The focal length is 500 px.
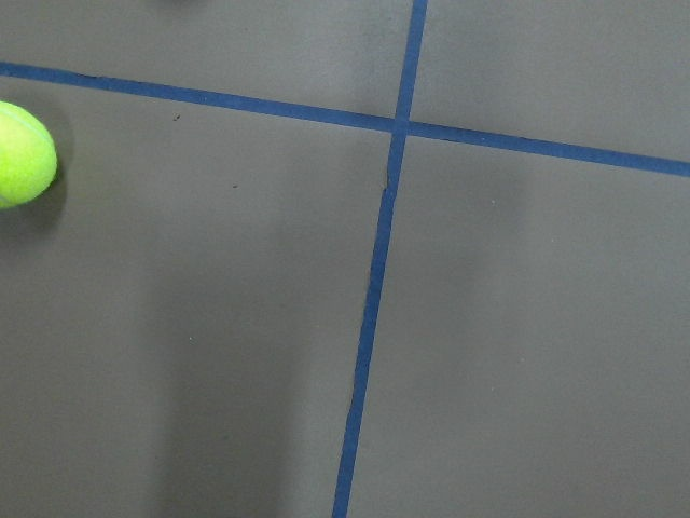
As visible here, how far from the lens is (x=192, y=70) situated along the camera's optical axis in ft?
1.175

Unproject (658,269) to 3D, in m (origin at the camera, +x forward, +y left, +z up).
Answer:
(0.346, -0.217, -0.008)

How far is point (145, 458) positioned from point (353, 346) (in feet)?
0.544

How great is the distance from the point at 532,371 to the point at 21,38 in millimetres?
438

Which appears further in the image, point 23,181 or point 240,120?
point 240,120

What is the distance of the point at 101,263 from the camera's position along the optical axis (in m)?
0.355

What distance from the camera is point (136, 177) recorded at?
0.356m

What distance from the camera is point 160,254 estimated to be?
0.354 m

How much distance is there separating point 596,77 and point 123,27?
1.118 feet

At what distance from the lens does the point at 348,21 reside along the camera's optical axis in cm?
35.7

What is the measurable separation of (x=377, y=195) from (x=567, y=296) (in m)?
0.150

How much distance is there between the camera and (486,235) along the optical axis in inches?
13.77

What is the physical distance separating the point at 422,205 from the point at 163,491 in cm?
27.1

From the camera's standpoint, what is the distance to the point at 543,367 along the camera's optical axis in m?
0.346

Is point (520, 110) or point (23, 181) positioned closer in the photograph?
point (23, 181)

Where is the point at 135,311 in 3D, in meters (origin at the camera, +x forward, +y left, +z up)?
(0.353, 0.150, -0.038)

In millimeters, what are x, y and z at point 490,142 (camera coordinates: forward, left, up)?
(352, -101, 81)

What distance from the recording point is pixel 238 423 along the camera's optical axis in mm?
349

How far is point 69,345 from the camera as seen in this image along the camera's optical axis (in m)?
0.354

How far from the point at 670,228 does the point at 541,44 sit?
0.157 meters
